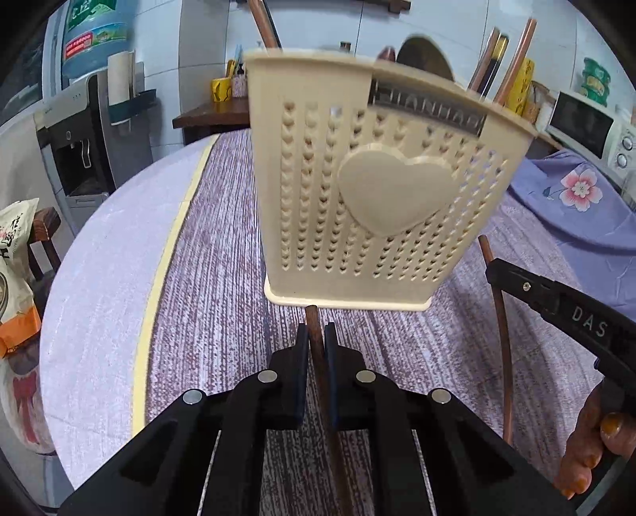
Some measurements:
Out of the surface at 288,250 and the surface at 313,126, closest to the camera is the surface at 313,126.
Between the surface at 243,302 and the surface at 342,360, the nearer to the camera turns out to be the surface at 342,360.
Behind the surface at 448,148, at a greater camera distance, sits the surface at 237,276, by 10.1 cm.
The z-distance from the camera to the surface at 508,266 is 12.5 cm.
